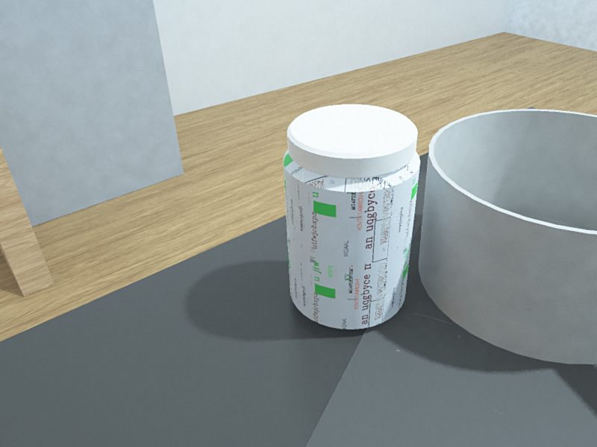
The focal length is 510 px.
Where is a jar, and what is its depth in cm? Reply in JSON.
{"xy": [350, 212], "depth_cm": 27.5}
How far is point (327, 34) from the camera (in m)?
3.133
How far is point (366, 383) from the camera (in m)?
0.296
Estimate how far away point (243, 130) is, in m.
2.589
